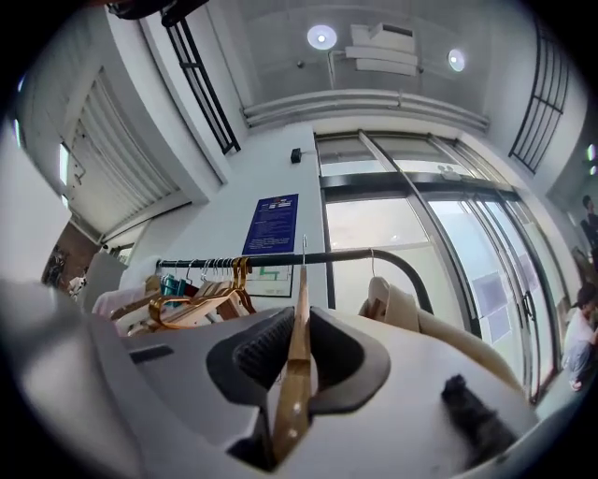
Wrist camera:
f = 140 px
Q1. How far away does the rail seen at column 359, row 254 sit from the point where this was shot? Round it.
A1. Approx. 32 cm

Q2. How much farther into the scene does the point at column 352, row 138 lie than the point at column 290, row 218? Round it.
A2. Approx. 168 cm

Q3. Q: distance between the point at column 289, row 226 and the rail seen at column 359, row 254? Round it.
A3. Approx. 53 cm

